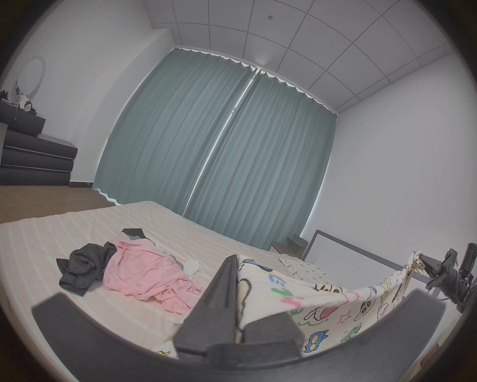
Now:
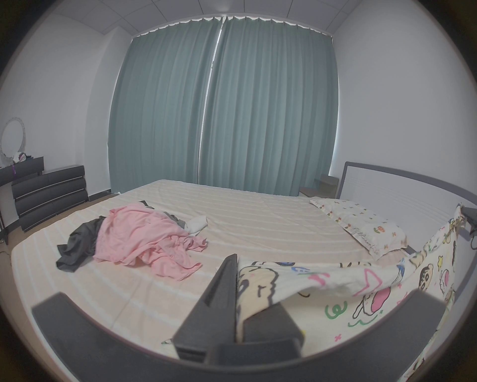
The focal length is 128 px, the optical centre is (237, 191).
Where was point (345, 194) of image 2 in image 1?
[310, 257]
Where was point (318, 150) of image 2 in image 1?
[296, 214]
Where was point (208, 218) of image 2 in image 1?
[199, 263]
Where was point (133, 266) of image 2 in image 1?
[145, 301]
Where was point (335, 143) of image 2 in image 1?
[312, 210]
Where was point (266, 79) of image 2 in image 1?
[272, 142]
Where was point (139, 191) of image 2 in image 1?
[131, 210]
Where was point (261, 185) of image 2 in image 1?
[240, 233]
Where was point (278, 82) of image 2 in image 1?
[281, 148]
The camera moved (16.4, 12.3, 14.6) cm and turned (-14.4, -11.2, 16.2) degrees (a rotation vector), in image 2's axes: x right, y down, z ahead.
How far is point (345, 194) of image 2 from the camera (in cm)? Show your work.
In image 1: (310, 257)
Lens distortion: too large to triangulate
Depth by eye ≈ 106.7 cm
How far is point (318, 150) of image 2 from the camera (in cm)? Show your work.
In image 1: (296, 214)
Lens distortion: too large to triangulate
Depth by eye ≈ 141.1 cm
